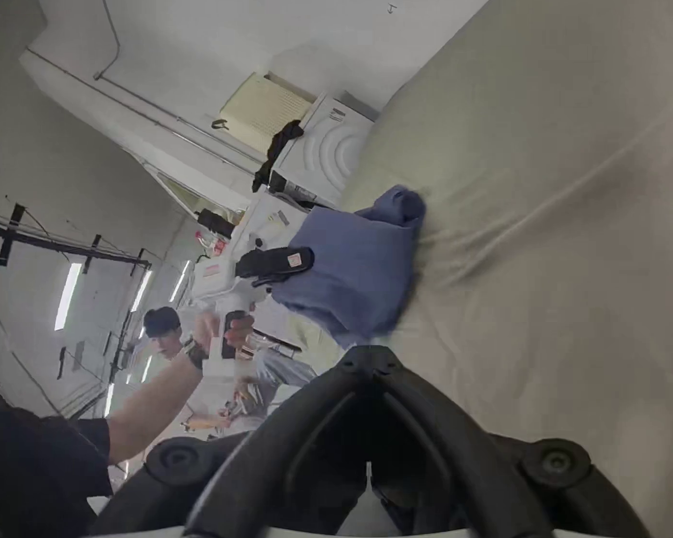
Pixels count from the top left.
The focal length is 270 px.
the shirt located at column 355, row 258 observed depth (cm): 34.0
depth reading for point column 577, row 363 (cm): 9.8
point column 412, row 115 camera range (cm): 62.2
estimated 3D distance, point column 547, row 96 to the shirt located at column 355, row 258 (cm): 28.7
point column 577, row 363 ↔ point column 259, row 70 distance (cm): 200.0
depth reading for point column 547, row 96 (cm): 17.1
